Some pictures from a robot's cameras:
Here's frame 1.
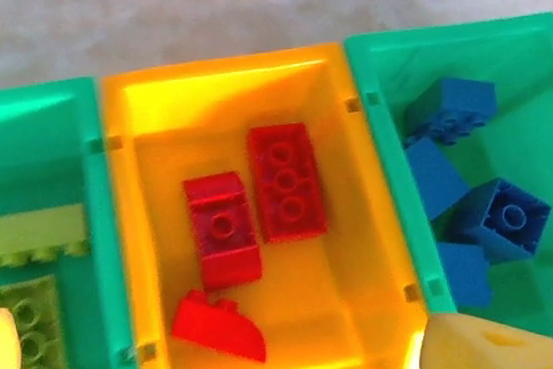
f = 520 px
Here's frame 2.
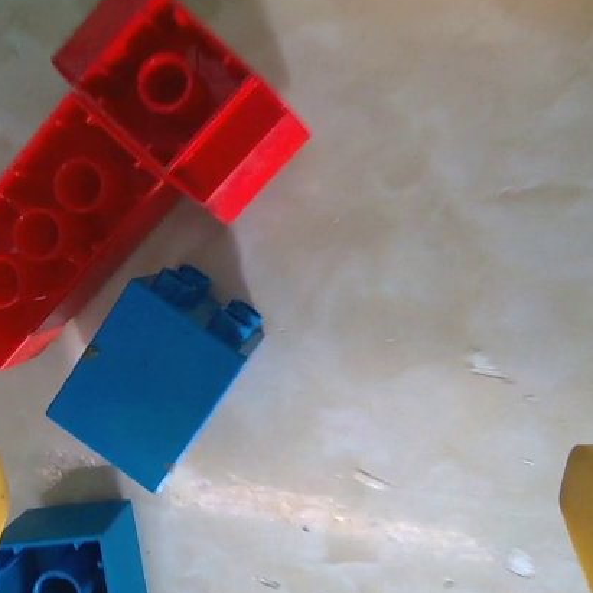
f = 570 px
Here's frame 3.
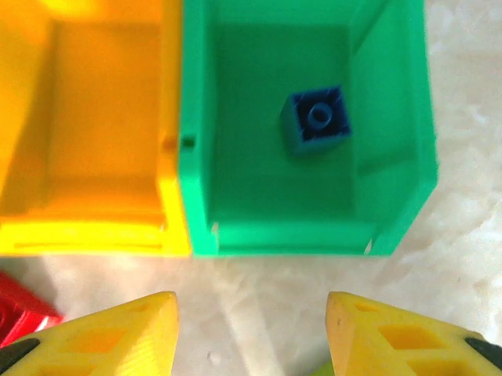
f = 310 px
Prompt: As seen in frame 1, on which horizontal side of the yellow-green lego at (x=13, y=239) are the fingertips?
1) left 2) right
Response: 2) right

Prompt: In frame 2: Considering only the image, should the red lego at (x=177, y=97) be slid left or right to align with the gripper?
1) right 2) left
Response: 1) right

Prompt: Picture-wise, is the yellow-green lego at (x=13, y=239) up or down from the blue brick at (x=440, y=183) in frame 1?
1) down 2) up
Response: 1) down

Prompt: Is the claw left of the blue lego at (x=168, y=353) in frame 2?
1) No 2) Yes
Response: 1) No

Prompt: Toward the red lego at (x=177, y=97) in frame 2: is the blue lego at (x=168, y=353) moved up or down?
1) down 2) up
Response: 2) up

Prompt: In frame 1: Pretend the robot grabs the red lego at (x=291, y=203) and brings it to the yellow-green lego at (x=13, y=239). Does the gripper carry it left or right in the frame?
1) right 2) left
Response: 2) left

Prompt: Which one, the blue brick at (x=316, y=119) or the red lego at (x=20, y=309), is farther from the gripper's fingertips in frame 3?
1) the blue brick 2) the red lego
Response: 2) the red lego

